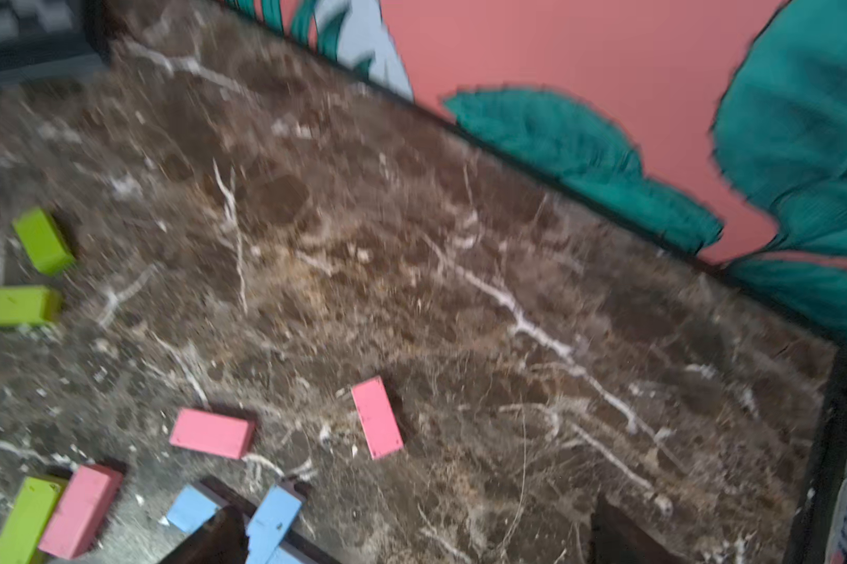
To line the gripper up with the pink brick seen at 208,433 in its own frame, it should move 175 mm left and 124 mm down.
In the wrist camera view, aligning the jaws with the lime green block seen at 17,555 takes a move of 305 mm left and 181 mm down.
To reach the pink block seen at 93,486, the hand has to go left.
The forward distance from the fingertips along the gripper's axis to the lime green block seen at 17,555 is 100 mm.
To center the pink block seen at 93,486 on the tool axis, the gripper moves 261 mm left and 149 mm down.
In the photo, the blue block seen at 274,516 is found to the left of the gripper.
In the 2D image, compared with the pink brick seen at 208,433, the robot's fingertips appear lower.
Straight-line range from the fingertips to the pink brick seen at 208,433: 269 mm.
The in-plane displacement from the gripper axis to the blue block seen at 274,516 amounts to 113 mm left and 168 mm down.
